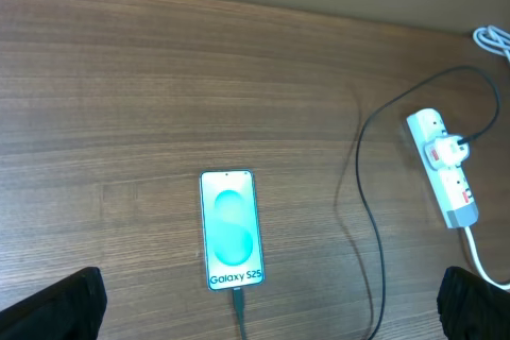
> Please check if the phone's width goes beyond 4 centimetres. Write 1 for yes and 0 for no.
1
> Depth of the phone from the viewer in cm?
Around 42.6 centimetres
